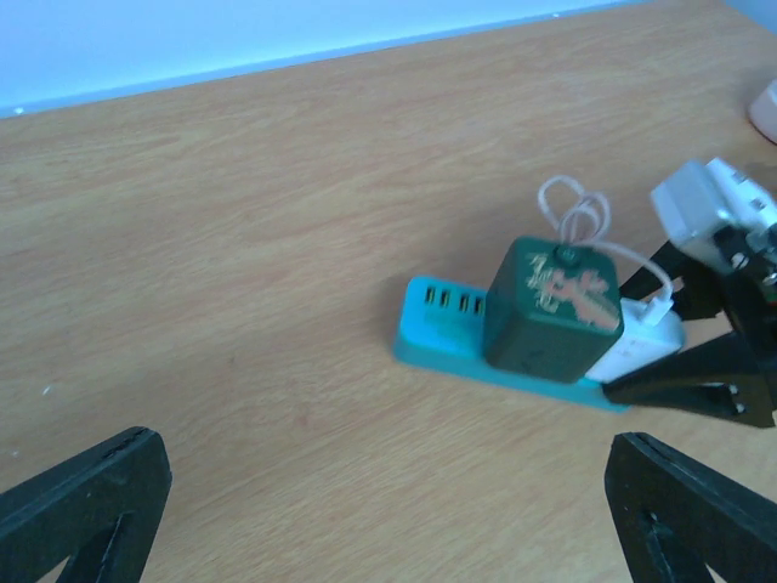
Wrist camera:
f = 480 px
If you read the photo like a line of Hebrew text, does the dark green cube plug come after or before the middle?
before

If an object sitting exactly at the photo's centre swapped places with the dark green cube plug, which way would that object move, left or right?
right

